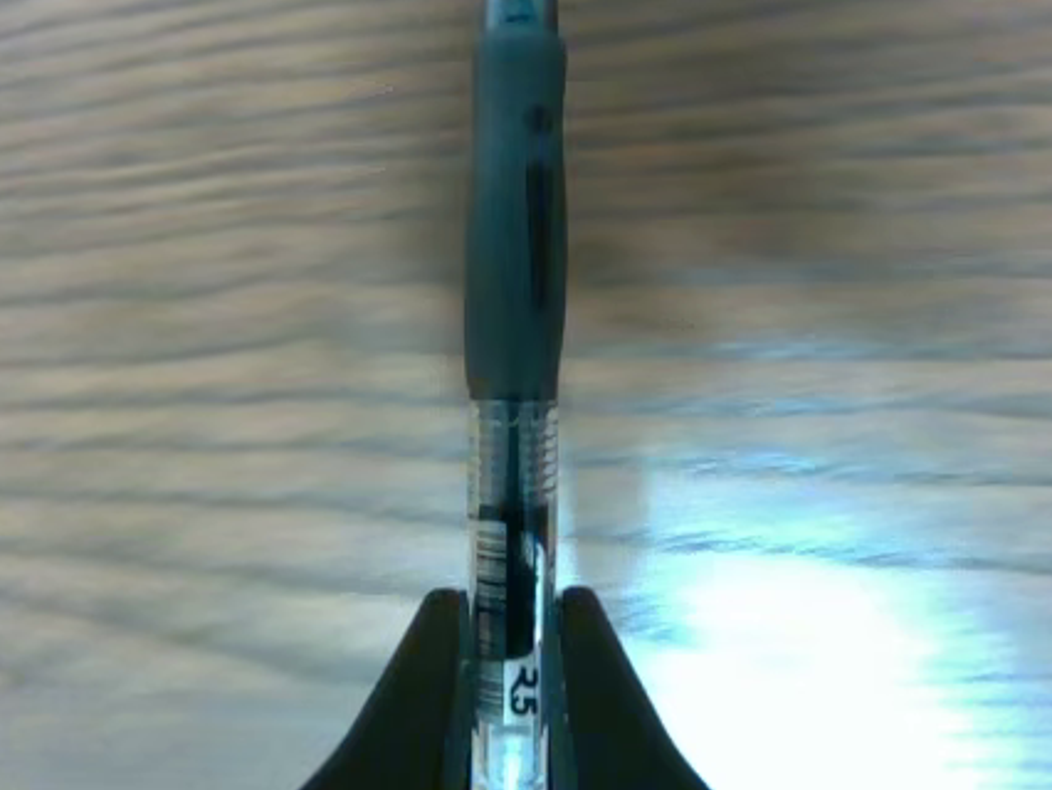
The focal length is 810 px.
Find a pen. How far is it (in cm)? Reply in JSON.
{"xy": [517, 161], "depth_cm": 8.5}
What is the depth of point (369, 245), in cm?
14.5
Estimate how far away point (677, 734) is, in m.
0.147
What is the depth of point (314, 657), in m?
0.161
